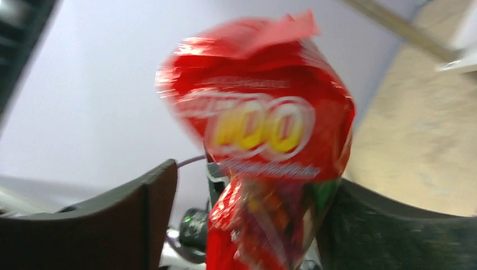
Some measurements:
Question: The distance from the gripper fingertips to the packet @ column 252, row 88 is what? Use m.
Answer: 0.077 m

